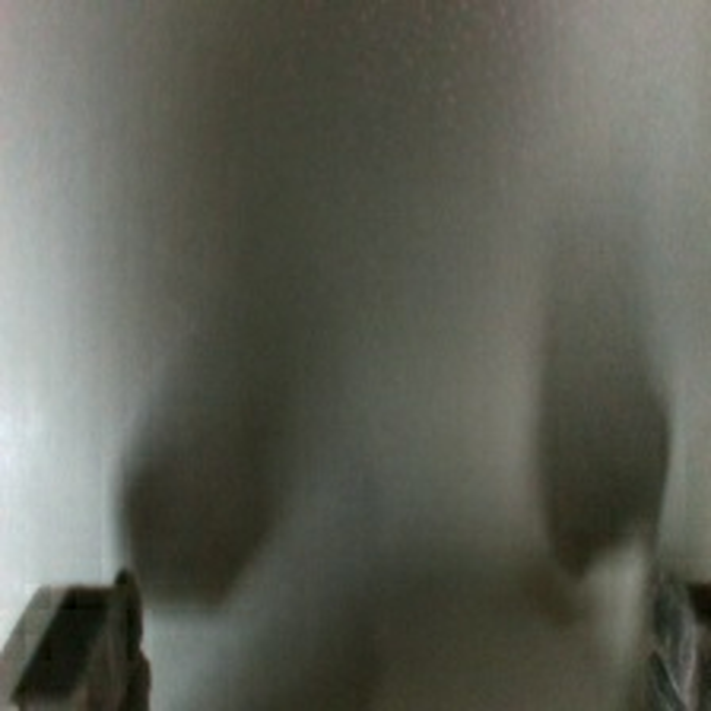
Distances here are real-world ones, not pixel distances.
I want to know how far the point at (585,103) is from the point at (588,372).
I get 1.0 inches.
What's farther from the viewpoint: the point at (645,639) or the point at (585,103)?
I think the point at (645,639).
The point at (131,99) — depth?
2.8 inches, roughly.
Need depth of the point at (588,372) from the camera.
That's 3.3 inches.
At what distance from the camera does the point at (131,65) appear?
2.8 inches.
